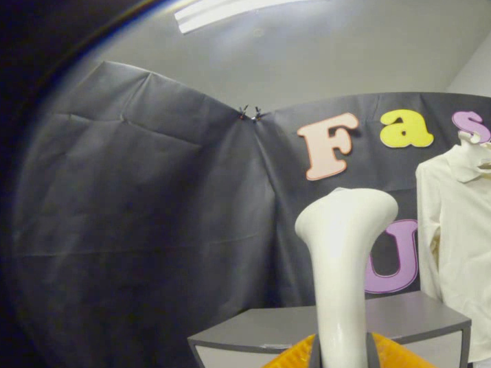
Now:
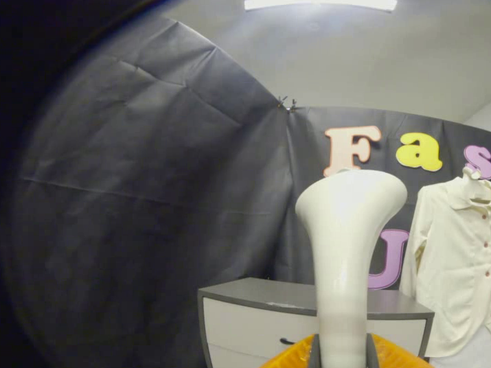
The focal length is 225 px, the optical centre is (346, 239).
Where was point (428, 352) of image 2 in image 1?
[470, 358]
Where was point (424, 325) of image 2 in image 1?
[461, 336]
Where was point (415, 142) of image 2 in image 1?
[398, 120]
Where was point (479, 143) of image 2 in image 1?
[465, 108]
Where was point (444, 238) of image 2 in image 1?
[460, 219]
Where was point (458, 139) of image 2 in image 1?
[442, 108]
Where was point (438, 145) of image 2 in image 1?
[423, 118]
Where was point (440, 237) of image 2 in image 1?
[455, 220]
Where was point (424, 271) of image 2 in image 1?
[445, 265]
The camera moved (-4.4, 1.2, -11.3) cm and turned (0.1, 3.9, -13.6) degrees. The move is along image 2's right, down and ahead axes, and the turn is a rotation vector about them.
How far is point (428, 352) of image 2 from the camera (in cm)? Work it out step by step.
Match in image 1: (470, 358)
Lens distortion: too large to triangulate
Depth by eye ≈ 52.1 cm
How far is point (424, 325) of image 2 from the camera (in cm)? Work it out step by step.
Match in image 1: (461, 336)
Lens distortion: too large to triangulate
Depth by eye ≈ 41.9 cm
